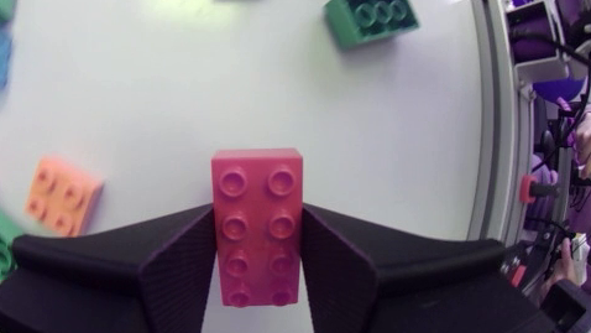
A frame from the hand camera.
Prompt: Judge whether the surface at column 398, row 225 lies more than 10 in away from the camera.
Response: no

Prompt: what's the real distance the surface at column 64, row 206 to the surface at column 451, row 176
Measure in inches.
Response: 10.6 in

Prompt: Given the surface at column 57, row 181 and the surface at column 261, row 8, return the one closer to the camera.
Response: the surface at column 57, row 181

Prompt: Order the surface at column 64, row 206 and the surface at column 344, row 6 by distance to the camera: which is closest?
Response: the surface at column 64, row 206

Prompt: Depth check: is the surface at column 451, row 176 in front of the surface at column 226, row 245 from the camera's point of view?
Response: no

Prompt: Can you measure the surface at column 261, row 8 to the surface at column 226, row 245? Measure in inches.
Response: 5.0 in

